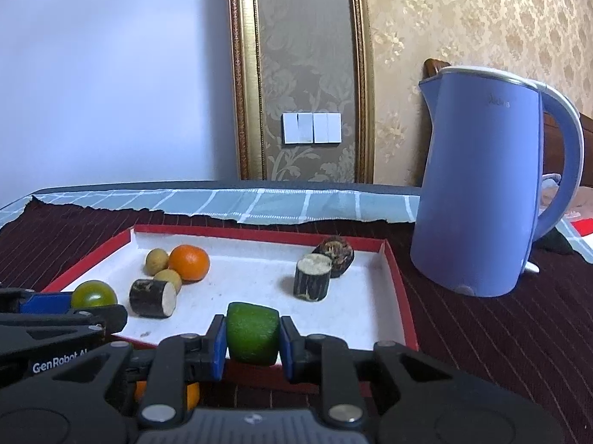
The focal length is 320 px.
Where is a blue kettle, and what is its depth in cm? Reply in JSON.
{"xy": [477, 225], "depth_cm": 25.7}
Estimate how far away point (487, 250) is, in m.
0.258
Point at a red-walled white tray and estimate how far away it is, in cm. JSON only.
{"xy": [365, 308], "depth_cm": 27.7}
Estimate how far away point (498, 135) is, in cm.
21.7
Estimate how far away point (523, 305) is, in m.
0.245
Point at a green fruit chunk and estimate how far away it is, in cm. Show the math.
Position in the image: (252, 325)
Endpoints: (251, 364), (253, 304)
Size in the image = sqrt((253 - 251)^2 + (364 - 304)^2) = 60 px
True size ≈ 2.7 cm
Distance from the camera = focal length * true size / size in the image = 320 * 2.7 / 60 = 14.4 cm
